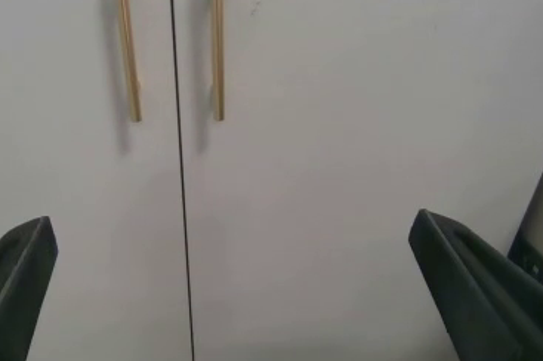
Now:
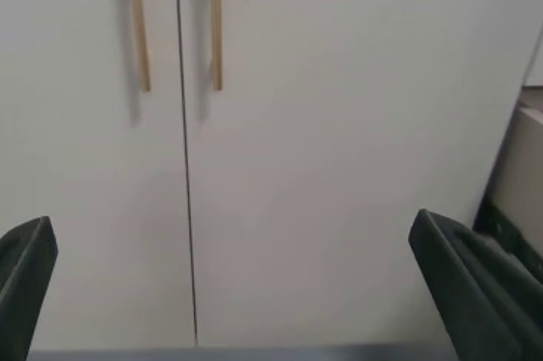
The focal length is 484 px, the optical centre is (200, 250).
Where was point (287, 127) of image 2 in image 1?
[298, 158]
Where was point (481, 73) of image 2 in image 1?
[522, 98]
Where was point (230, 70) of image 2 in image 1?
[233, 94]
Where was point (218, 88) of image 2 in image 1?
[219, 115]
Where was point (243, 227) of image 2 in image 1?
[247, 264]
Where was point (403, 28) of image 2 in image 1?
[434, 48]
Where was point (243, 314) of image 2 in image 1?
[246, 354]
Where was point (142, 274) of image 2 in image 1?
[135, 314]
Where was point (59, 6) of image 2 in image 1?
[34, 22]
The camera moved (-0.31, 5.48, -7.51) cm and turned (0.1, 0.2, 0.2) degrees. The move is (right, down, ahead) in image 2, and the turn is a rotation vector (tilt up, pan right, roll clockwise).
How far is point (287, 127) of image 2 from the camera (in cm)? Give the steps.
In image 1: (298, 158)
Lens distortion: small
Corrected for the turn = (298, 158) rotated by (-0.1, -0.2, -0.2) degrees = (296, 159)
Parallax in y = 159 - 127 = 32 px
Pixels from centre = 159 - 250 = -91 px
Depth = (focal length * move down - pixels from centre * move ahead) / parallax = (484 * 5.48 - (-91) * (-7.51)) / 32 = (2652.32 - 683.41) / 32 = 1968.91 / 32 = 61.5 cm
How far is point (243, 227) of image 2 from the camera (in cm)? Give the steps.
In image 1: (247, 264)
Lens distortion: small
Corrected for the turn = (247, 264) rotated by (-0.1, -0.2, -0.2) degrees = (245, 265)
Parallax in y = 265 - 227 = 38 px
Pixels from centre = 265 - 250 = 15 px
Depth = (focal length * move down - pixels from centre * move ahead) / parallax = (484 * 5.48 - 15 * (-7.51)) / 38 = (2652.32 - (-112.65)) / 38 = 2764.97 / 38 = 72.8 cm
